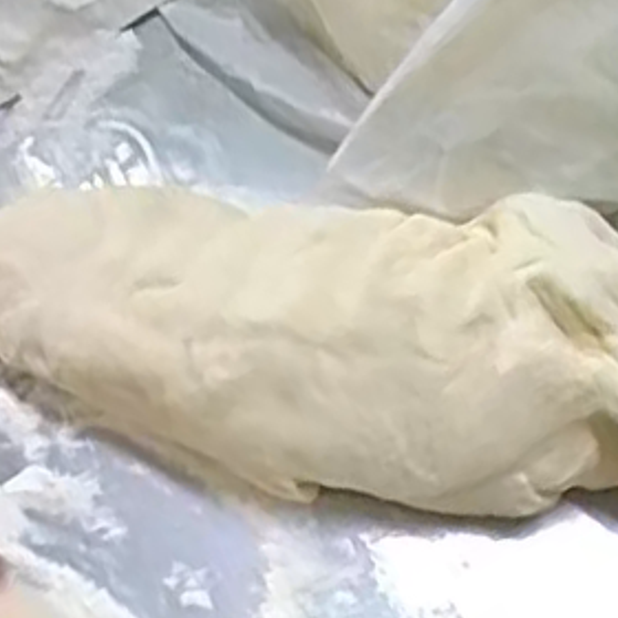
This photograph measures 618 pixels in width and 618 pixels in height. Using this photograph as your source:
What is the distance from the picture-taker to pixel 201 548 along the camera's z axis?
1.623ft

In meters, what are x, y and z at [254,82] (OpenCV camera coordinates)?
(-0.024, -0.104, 0.582)

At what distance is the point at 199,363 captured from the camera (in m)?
0.471

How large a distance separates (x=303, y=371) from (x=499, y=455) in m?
0.079

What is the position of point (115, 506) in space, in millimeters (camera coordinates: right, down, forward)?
(-77, 80, 507)

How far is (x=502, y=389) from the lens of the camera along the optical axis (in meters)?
0.454

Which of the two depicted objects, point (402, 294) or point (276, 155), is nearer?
point (402, 294)

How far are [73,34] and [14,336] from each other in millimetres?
171

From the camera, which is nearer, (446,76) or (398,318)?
(398,318)

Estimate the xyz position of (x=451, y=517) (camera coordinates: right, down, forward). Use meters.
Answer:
(0.056, 0.082, 0.485)

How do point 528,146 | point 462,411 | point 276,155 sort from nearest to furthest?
1. point 462,411
2. point 528,146
3. point 276,155

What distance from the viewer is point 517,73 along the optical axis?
51.7 cm

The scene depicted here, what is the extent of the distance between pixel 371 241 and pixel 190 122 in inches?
5.31

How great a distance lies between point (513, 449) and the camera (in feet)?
1.501

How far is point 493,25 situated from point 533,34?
0.020 meters

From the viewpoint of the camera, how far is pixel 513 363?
1.494 feet

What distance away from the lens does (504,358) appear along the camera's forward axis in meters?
0.458

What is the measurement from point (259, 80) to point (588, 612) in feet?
0.918

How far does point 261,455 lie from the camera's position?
0.475m

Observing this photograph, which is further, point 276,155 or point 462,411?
point 276,155

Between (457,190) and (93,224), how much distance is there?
151 mm

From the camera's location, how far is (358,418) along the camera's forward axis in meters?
0.461

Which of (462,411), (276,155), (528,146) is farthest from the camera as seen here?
(276,155)
